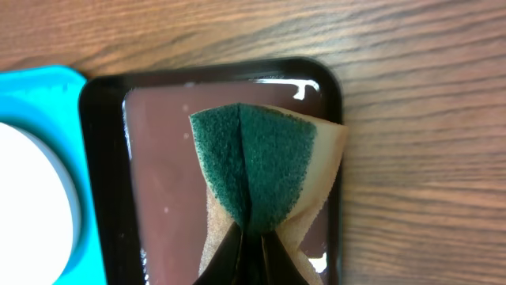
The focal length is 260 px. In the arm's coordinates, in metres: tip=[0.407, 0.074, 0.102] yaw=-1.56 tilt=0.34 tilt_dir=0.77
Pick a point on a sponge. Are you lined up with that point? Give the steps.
Sponge: at (269, 149)
Spot straight below the gripper: (250, 235)
Error right in the image: about 0.006 m
Error up in the image: about 0.033 m
Image right, in the arm's axes = (cos(yaw), sin(yaw)) = (cos(-1.56), sin(-1.56)) = (0.011, -1.000)
Image up, in the arm's axes = (-sin(yaw), cos(yaw)) = (1.000, 0.011)
Move = error right * image right + error up * image up = 0.006 * (0.011, -1.000) + 0.033 * (1.000, 0.011) = (0.033, -0.006) m
Target = tip + move = (0.407, 0.074) + (0.033, -0.006) = (0.440, 0.068) m
Distance to move = sqrt(0.033^2 + (-0.006)^2) = 0.034 m
Lined up (within 0.02 m)? 0.034 >= 0.02, so no
